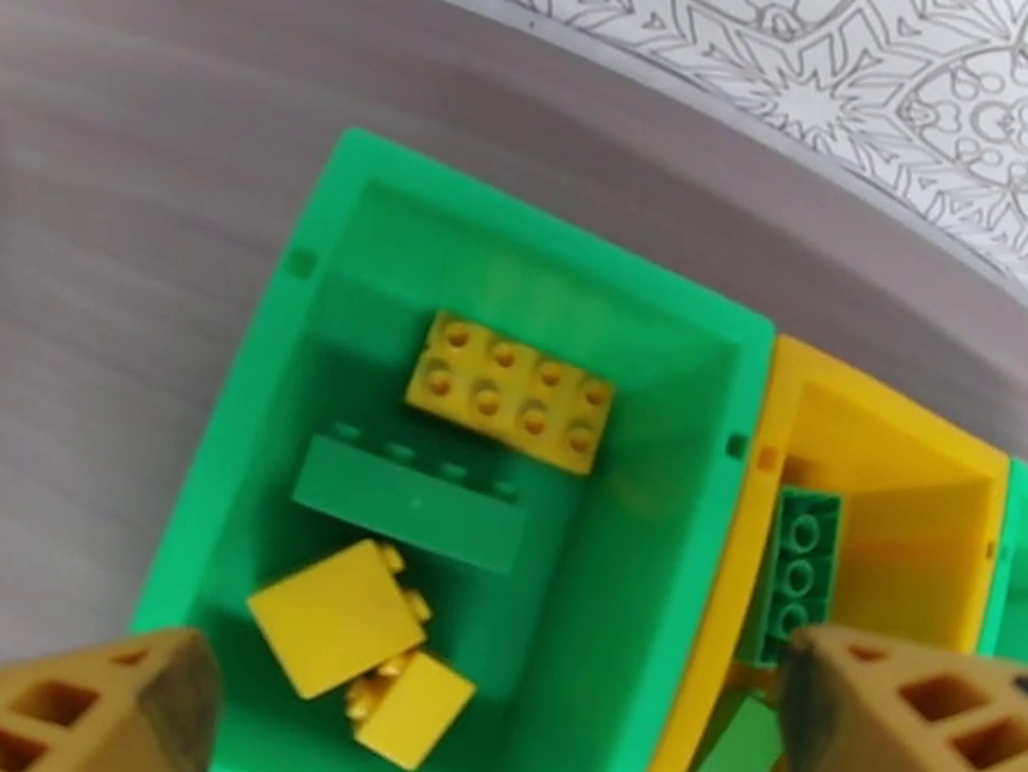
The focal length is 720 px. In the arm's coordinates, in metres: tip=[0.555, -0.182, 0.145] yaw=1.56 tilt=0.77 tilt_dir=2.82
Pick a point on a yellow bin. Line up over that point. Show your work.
Yellow bin: pixel (922, 486)
Going straight down, the gripper lands at: (385, 599)
Error right in the image: about 0.194 m
Error up in the image: about 0.025 m
Image right, in the arm's axes = (cos(yaw), sin(yaw)) = (cos(1.56), sin(1.56)) = (0.011, 1.000)
Image up, in the arm's axes = (-sin(yaw), cos(yaw)) = (-1.000, 0.011)
Move = error right * image right + error up * image up = 0.194 * (0.011, 1.000) + 0.025 * (-1.000, 0.011) = (-0.023, 0.194) m
Goal = tip + move = (0.555, -0.182) + (-0.023, 0.194) = (0.532, 0.012) m
Distance to move = sqrt((-0.023)^2 + 0.194^2) = 0.195 m
Lined up already (within 0.02 m)? 0.195 >= 0.02, so no
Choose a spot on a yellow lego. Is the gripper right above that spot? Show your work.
Yellow lego: pixel (481, 380)
Going straight down, the gripper lands at: (385, 599)
Error right in the image: about 0.032 m
Error up in the image: about 0.064 m
Image right, in the arm's axes = (cos(yaw), sin(yaw)) = (cos(1.56), sin(1.56)) = (0.011, 1.000)
Image up, in the arm's axes = (-sin(yaw), cos(yaw)) = (-1.000, 0.011)
Move = error right * image right + error up * image up = 0.032 * (0.011, 1.000) + 0.064 * (-1.000, 0.011) = (-0.064, 0.033) m
Goal = tip + move = (0.555, -0.182) + (-0.064, 0.033) = (0.491, -0.149) m
Distance to move = sqrt((-0.064)^2 + 0.033^2) = 0.072 m
Lined up (within 0.02 m)? 0.072 >= 0.02, so no
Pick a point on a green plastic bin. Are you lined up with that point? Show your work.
Green plastic bin: pixel (570, 641)
Going straight down, the gripper lands at: (385, 599)
Error right in the image: about 0.054 m
Error up in the image: about -0.014 m
Image right, in the arm's axes = (cos(yaw), sin(yaw)) = (cos(1.56), sin(1.56)) = (0.011, 1.000)
Image up, in the arm's axes = (-sin(yaw), cos(yaw)) = (-1.000, 0.011)
Move = error right * image right + error up * image up = 0.054 * (0.011, 1.000) + (-0.014) * (-1.000, 0.011) = (0.015, 0.054) m
Goal = tip + move = (0.555, -0.182) + (0.015, 0.054) = (0.570, -0.128) m
Distance to move = sqrt(0.015^2 + 0.054^2) = 0.056 m
Lined up (within 0.02 m)? 0.056 >= 0.02, so no
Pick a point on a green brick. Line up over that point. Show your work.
Green brick: pixel (395, 493)
Going straight down, the gripper lands at: (385, 599)
Error right in the image: about 0.003 m
Error up in the image: about 0.029 m
Image right, in the arm's axes = (cos(yaw), sin(yaw)) = (cos(1.56), sin(1.56)) = (0.011, 1.000)
Image up, in the arm's axes = (-sin(yaw), cos(yaw)) = (-1.000, 0.011)
Move = error right * image right + error up * image up = 0.003 * (0.011, 1.000) + 0.029 * (-1.000, 0.011) = (-0.029, 0.003) m
Goal = tip + move = (0.555, -0.182) + (-0.029, 0.003) = (0.526, -0.179) m
Distance to move = sqrt((-0.029)^2 + 0.003^2) = 0.029 m
Lined up already (within 0.02 m)? 0.029 >= 0.02, so no
